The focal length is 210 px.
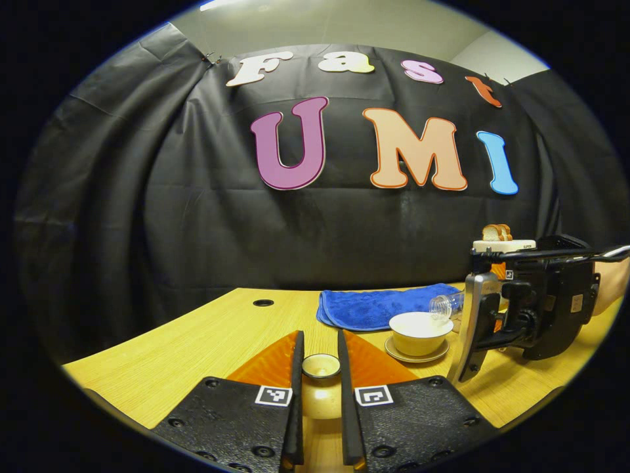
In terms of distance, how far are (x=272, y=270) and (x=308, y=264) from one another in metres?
0.119

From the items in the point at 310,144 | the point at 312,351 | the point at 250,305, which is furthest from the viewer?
the point at 310,144

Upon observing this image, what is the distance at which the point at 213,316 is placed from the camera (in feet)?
1.247

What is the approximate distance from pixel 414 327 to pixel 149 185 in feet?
2.637

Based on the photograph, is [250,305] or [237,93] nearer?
[250,305]

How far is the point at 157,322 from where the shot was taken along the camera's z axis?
1.678ft

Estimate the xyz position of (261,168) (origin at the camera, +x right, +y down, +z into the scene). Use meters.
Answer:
(-0.176, -0.252, 0.640)

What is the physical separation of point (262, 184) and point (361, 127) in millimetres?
384

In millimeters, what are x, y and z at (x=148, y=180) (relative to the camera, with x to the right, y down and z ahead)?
(-553, -212, 513)

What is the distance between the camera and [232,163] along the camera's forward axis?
647mm

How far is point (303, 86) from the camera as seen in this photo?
1.982ft

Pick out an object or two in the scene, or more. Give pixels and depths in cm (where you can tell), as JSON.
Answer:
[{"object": "lid", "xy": [321, 365]}, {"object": "table", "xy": [210, 341], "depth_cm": 26.7}, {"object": "teacup", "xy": [420, 332], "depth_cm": 20.9}]

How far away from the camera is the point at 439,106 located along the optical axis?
543mm

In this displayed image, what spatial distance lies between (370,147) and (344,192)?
185 millimetres

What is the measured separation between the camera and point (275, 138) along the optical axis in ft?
1.946

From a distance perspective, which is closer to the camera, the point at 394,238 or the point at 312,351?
the point at 312,351

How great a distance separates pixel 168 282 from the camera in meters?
0.549

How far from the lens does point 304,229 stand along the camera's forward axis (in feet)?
2.062
